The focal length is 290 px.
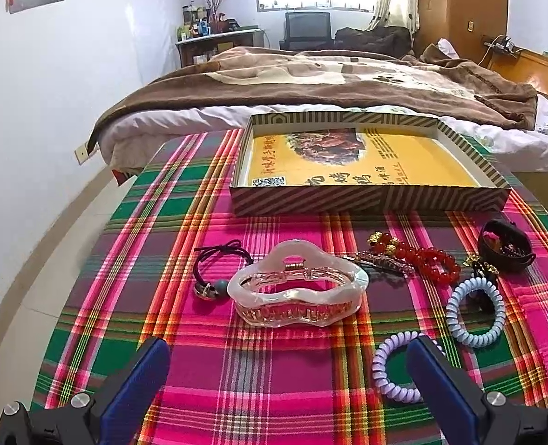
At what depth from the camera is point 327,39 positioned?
2.319 meters

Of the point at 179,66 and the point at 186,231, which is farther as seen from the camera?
the point at 179,66

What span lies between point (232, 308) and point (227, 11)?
10.090ft

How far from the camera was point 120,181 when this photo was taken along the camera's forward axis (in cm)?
94.3

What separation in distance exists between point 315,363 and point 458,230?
207 millimetres

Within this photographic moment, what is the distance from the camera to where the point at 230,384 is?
0.159 metres

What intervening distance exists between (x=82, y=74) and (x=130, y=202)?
1480 millimetres

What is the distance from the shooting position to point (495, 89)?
1.046 m

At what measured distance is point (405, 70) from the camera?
1315mm

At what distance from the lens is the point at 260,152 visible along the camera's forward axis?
1.327ft

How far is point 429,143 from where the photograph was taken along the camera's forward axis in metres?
0.414

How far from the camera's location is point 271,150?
0.405 m

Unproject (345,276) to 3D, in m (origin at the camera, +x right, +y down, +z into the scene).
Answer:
(0.047, 0.035, 0.182)

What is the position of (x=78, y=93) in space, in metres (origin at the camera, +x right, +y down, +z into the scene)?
(-1.076, -0.741, 1.190)

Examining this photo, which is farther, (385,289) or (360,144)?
(360,144)

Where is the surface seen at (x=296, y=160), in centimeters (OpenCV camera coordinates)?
(2.9, -8.2, 37.1)

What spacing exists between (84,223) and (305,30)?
8.082 ft

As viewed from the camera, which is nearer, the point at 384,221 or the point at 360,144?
the point at 384,221

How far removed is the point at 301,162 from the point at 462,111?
0.795 meters

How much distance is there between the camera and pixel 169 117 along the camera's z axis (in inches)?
28.66

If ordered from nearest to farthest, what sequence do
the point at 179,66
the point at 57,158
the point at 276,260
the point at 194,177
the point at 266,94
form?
1. the point at 276,260
2. the point at 194,177
3. the point at 266,94
4. the point at 57,158
5. the point at 179,66

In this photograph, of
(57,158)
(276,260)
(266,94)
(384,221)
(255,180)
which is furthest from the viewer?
(57,158)

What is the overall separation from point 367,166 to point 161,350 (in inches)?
12.71
